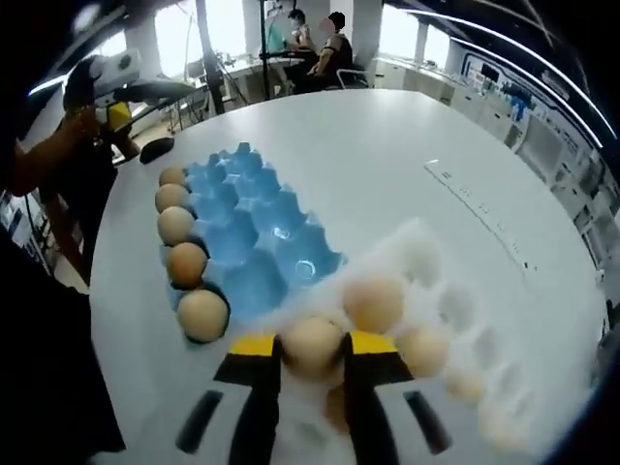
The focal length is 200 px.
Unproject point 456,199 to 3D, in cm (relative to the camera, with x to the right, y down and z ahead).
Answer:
(21.5, -5.9, 24.5)

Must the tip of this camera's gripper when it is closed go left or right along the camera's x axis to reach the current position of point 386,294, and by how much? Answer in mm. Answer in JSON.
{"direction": "right", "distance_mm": 36}

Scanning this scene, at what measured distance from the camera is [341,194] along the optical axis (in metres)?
0.244

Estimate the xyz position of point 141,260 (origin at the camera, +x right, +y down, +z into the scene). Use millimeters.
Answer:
(-216, 27, 189)

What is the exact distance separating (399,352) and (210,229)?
18.0 centimetres

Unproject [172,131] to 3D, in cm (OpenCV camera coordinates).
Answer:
(-206.9, -158.9, 216.6)

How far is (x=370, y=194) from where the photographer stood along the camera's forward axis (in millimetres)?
244

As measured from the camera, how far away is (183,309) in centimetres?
11.4

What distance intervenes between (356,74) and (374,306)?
2166mm

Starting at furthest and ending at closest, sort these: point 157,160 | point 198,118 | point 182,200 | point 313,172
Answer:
point 198,118 → point 157,160 → point 313,172 → point 182,200

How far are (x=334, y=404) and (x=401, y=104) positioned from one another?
0.719 m

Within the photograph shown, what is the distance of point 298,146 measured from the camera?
0.311 meters

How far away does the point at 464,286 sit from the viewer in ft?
0.450

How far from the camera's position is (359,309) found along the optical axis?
126 mm

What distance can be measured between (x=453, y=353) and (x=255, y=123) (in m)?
0.492

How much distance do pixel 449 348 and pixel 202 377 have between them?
0.172m

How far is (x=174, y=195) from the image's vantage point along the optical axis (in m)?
0.181

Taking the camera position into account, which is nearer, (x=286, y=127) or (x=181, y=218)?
(x=181, y=218)

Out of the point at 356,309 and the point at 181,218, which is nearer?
the point at 356,309

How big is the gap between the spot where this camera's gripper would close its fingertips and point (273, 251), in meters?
0.068

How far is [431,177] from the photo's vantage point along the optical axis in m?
0.272

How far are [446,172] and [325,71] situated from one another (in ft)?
6.152

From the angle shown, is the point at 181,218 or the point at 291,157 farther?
the point at 291,157

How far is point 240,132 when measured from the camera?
35.9 cm

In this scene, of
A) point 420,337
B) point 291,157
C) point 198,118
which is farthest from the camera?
point 198,118

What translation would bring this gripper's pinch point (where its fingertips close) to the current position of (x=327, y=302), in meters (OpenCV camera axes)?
(-0.001, -0.011, 0.007)

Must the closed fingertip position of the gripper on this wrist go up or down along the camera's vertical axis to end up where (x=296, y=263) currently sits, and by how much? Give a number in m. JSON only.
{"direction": "up", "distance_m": 0.035}
